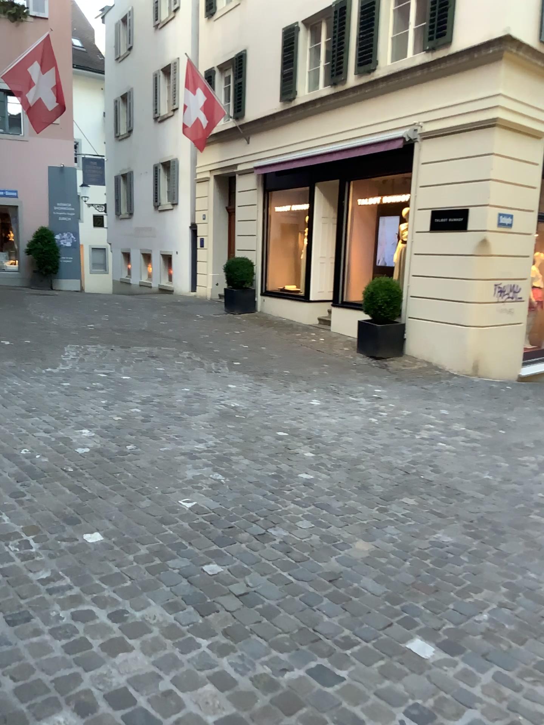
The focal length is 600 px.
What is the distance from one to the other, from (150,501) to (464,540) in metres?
1.71

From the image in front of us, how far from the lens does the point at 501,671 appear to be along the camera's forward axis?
2.13m

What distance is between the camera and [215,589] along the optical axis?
2.45 metres

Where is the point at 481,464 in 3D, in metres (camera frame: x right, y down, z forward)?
(1.67, 0.87, 4.76)

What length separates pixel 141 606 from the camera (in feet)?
7.43

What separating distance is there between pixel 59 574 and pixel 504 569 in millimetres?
2068

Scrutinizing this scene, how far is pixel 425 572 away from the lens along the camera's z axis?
9.26 feet

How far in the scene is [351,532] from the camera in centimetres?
319

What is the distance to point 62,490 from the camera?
3.31 metres

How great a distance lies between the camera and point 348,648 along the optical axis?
2162 millimetres

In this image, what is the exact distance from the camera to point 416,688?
199 centimetres

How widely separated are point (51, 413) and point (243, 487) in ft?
6.60

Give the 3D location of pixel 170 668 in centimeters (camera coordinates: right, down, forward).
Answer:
(-32, 101, 194)

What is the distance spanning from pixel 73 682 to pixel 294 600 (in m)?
0.93

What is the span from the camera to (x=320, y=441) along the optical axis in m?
4.92

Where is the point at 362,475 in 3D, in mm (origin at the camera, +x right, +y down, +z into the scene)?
(639, 844, 4191)
